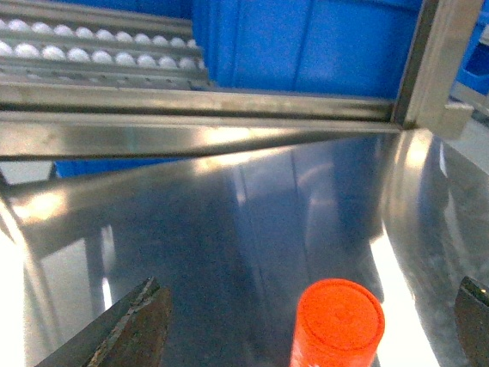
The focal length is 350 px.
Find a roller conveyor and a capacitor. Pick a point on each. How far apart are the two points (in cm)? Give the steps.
Roller conveyor: pixel (85, 56), depth ≈ 62.4 cm
Capacitor: pixel (334, 349), depth ≈ 17.5 cm
Offset across the image ≈ 52.1 cm
Depth offset = 62.4 − 17.5 = 44.9 cm
Distance = √(offset across the image² + depth offset²) = √(52.1² + 44.9²) = 68.8 cm
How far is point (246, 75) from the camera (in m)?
0.534
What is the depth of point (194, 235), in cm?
36.0
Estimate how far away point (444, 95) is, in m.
0.552
